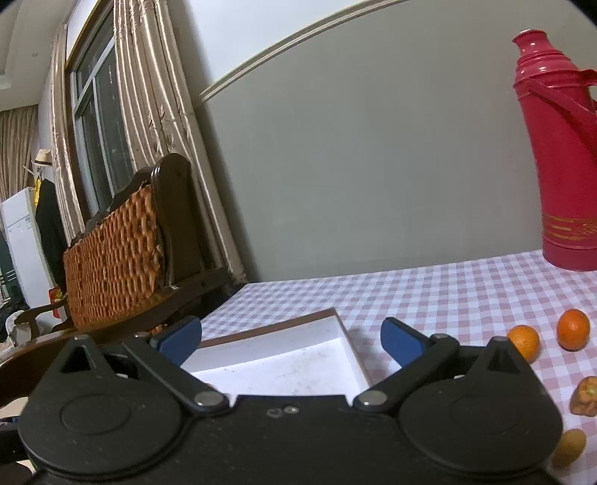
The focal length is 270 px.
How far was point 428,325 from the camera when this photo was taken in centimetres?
31.1

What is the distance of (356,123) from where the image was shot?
50.5cm

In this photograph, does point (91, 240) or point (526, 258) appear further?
point (91, 240)

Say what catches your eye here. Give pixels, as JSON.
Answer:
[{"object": "red thermos", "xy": [560, 149]}, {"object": "yellow fruit", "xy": [569, 452]}]

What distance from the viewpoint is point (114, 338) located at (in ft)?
1.429

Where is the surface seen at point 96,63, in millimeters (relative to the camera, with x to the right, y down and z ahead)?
(-1400, -1362, 1255)

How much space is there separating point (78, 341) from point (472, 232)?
565 mm

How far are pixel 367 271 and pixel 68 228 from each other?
2.047 meters

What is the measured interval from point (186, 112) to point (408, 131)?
0.569 meters

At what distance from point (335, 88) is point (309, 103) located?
67mm

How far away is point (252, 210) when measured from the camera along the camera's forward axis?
71.4 cm

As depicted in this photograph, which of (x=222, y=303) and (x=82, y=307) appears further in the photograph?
(x=82, y=307)

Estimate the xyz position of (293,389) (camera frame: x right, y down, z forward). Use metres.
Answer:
(0.001, 0.147, 0.276)

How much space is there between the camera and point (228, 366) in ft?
1.143

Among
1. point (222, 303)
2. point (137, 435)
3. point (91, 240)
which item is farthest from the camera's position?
point (91, 240)

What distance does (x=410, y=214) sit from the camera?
506 mm

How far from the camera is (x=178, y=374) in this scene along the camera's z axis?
0.216 ft

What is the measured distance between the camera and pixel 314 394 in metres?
0.260
